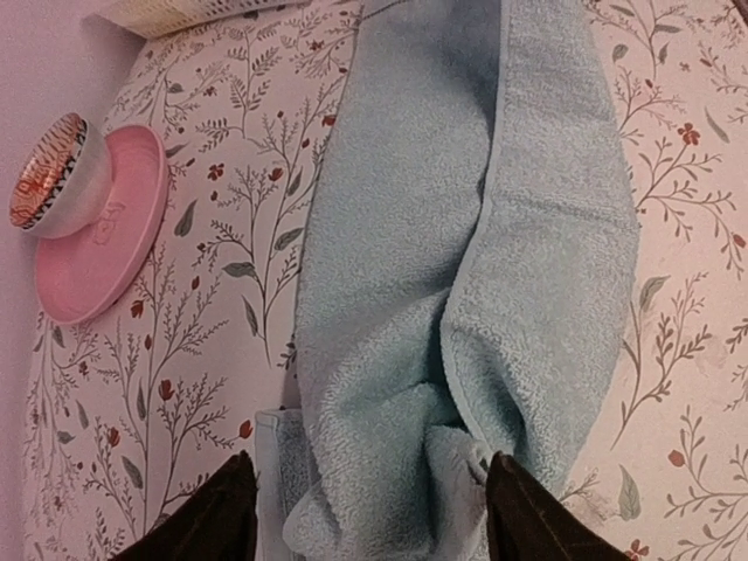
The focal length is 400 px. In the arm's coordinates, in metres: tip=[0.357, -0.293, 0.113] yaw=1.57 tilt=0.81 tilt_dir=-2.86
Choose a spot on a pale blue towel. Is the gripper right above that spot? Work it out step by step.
Pale blue towel: at (471, 248)
Spot straight below the gripper: (409, 453)
Offset right in the picture ≈ 0.027 m
Offset up in the picture ≈ 0.090 m
Picture right, in the arm's axes = (cos(yaw), sin(yaw)) = (cos(1.57), sin(1.57)) = (0.001, 1.000)
Picture up, in the arm's axes = (-sin(yaw), cos(yaw)) = (-1.000, 0.001)
Move = offset right · picture right + offset up · picture up = 0.027 · (0.001, 1.000) + 0.090 · (-1.000, 0.001) = (-0.090, 0.027) m
New position = tip + move = (0.357, -0.293) + (-0.090, 0.027) = (0.267, -0.266) m
Length of the move = √((-0.090)² + 0.027²) = 0.094 m
Lined up (within 0.02 m)? 0.094 ≥ 0.02, so no
